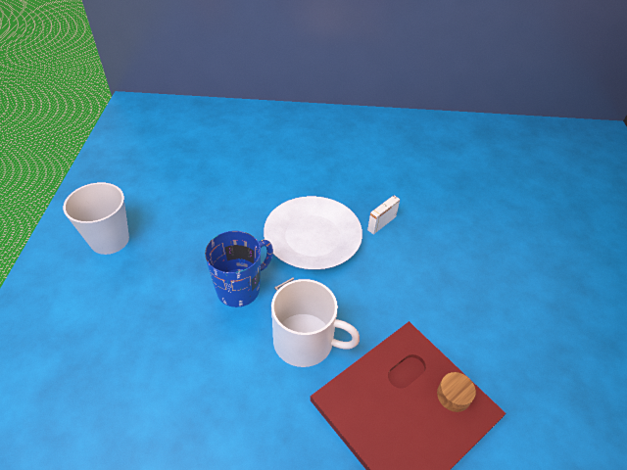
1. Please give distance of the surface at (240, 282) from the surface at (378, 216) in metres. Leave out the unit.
0.270
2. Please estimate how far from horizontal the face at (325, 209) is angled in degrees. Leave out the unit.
20
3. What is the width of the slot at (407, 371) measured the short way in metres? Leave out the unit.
0.032
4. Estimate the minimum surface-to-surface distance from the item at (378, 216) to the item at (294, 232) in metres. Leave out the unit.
0.014
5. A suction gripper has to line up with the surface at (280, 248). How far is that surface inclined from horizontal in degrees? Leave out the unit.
18
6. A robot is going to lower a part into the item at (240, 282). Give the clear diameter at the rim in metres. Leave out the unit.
0.076
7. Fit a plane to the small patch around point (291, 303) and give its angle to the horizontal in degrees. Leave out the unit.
90
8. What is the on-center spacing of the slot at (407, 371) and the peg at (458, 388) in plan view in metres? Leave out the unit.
0.067
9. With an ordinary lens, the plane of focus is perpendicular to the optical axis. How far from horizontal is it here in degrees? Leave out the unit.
42
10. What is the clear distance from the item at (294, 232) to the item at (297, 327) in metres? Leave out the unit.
0.074
